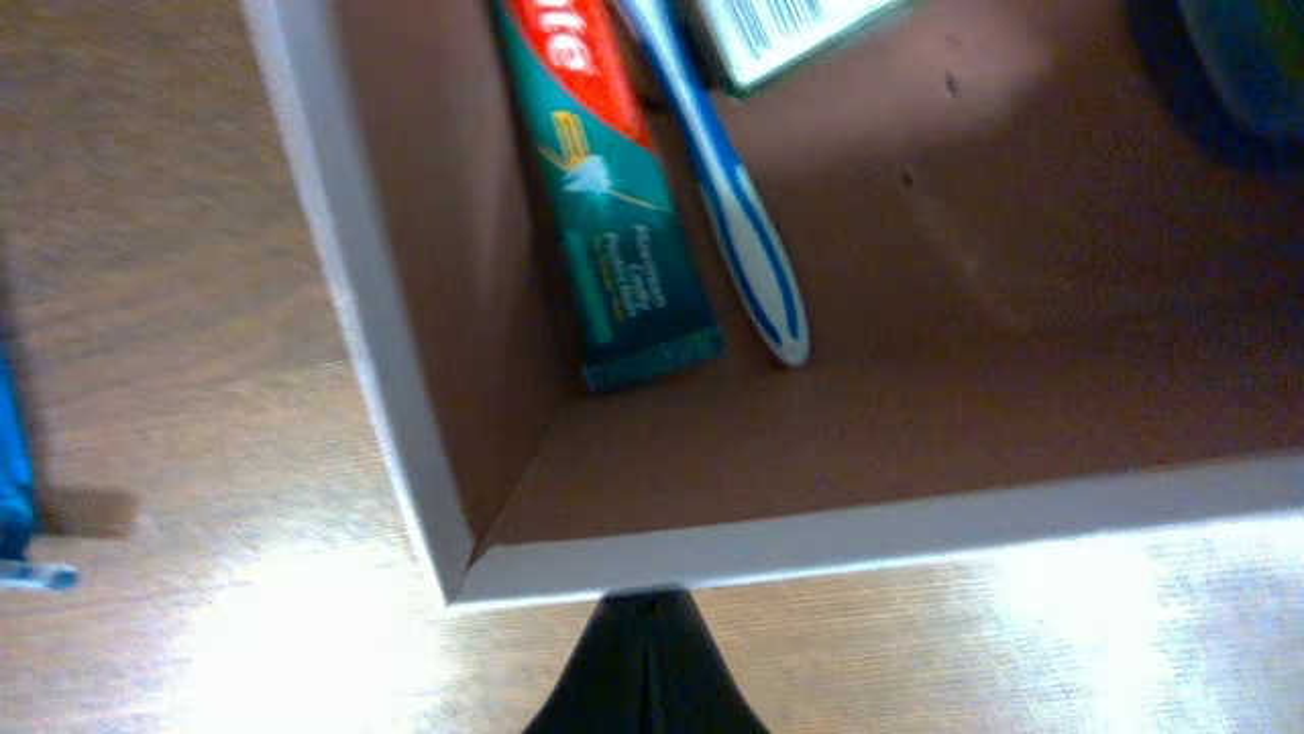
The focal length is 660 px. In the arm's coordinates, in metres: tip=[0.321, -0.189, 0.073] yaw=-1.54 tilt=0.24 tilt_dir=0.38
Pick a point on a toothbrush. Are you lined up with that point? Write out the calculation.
Toothbrush: at (744, 231)
Where the gripper would land: (677, 427)
Gap right in the image ≈ 0.015 m
Gap up in the image ≈ 0.052 m
Image right, in the arm's axes = (cos(yaw), sin(yaw)) = (cos(-1.54), sin(-1.54)) = (0.031, -1.000)
Image up, in the arm's axes = (-sin(yaw), cos(yaw)) = (1.000, 0.031)
Move = gap right × image right + gap up × image up = 0.015 × (0.031, -1.000) + 0.052 × (1.000, 0.031) = (0.052, -0.013) m
New position = tip + move = (0.321, -0.189) + (0.052, -0.013) = (0.373, -0.202) m
Distance to move = √(0.052² + (-0.013)²) = 0.054 m
Lined up (within 0.02 m)? 0.054 ≥ 0.02, so no
